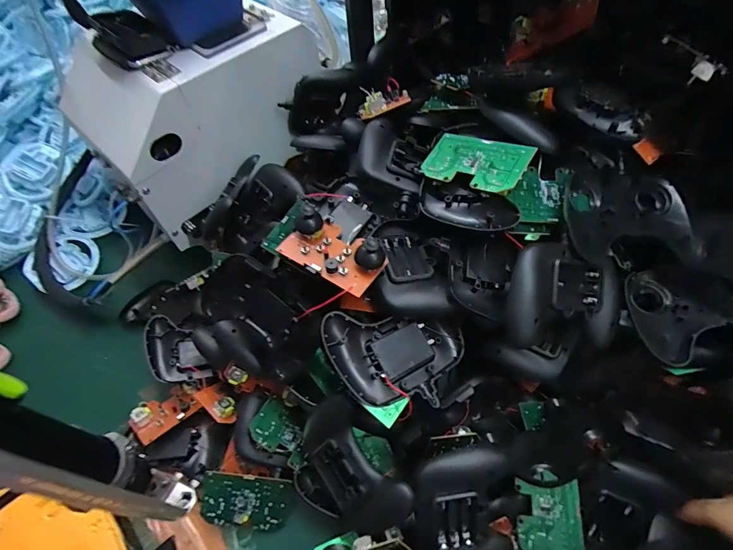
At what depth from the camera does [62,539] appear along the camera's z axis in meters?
0.432

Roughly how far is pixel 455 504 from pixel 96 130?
0.679 m

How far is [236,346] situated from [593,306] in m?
0.355

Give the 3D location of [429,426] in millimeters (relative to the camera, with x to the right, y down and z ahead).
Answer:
(58, 139, 372)

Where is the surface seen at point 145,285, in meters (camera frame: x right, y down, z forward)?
(-0.348, 0.016, 0.636)

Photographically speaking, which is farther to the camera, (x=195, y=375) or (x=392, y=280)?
(x=195, y=375)

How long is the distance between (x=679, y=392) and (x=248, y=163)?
1.842 ft

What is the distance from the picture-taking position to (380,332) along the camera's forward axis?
36.9 cm

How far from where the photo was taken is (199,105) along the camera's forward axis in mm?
482

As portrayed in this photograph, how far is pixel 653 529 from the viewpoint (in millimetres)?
385

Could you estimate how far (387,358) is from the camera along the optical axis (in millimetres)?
352

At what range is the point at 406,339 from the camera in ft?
1.190

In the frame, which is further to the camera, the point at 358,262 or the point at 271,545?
the point at 271,545

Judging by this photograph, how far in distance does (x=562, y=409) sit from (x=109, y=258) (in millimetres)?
731

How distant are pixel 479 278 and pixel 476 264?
0.014 m

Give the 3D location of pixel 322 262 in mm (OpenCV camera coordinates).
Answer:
(-39, -11, 355)

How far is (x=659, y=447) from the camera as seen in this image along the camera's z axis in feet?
1.329

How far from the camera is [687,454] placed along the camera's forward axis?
0.394m

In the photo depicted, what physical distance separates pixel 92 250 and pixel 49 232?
8.5 cm

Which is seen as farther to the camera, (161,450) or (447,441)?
(161,450)

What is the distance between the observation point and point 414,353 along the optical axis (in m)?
0.361

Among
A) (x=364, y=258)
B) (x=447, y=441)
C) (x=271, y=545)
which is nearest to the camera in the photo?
(x=364, y=258)

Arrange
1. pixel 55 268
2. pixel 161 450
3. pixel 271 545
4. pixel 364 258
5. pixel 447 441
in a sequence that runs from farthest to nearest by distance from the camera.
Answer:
pixel 55 268
pixel 161 450
pixel 271 545
pixel 447 441
pixel 364 258
